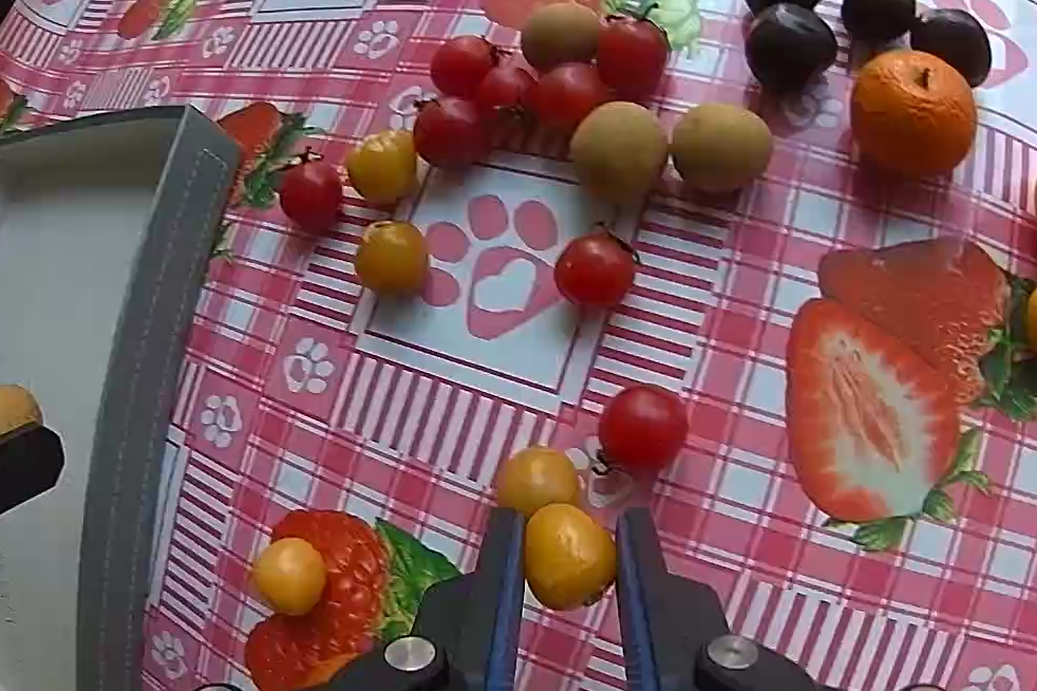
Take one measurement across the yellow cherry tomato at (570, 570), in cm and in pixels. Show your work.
Real span ~ 2.0 cm
Opposite edges: (570, 504), (570, 609)
Span in pixels = 609 - 504 = 105 px
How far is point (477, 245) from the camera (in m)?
0.195
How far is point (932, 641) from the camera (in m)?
0.143
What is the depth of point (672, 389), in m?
0.173
